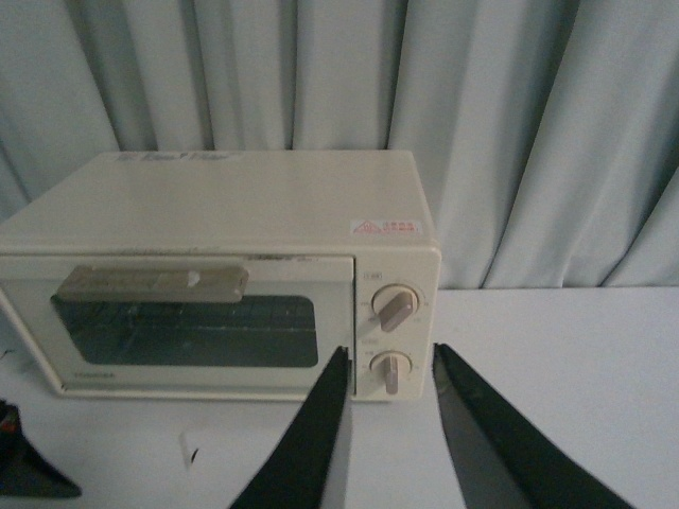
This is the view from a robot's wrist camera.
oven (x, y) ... (213, 265)
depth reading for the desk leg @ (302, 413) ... Not in the image.
